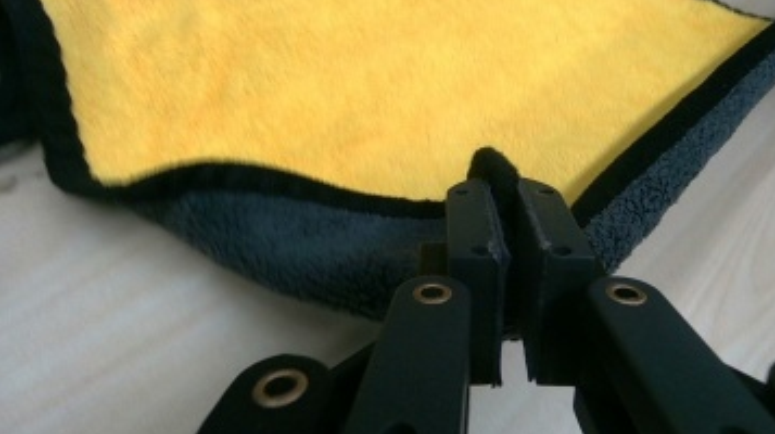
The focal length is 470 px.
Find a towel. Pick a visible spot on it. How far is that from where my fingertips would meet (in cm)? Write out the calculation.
Where the fingertips would meet: pixel (498, 218), depth ≈ 11.4 cm
Towel: pixel (268, 96), depth ≈ 19.9 cm
Forward = object depth − fingertip depth = 19.9 − 11.4 = 8.5 cm
Right of the fingertips ≈ -9.0 cm
Down from the fingertips ≈ -4.6 cm
Distance = √(forward² + right² + down²) = √(8.5² + (-9.0)² + (-4.6)²) = 13.2 cm
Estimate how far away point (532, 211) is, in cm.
9.4
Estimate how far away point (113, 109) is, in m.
0.18
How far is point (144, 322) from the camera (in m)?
0.14
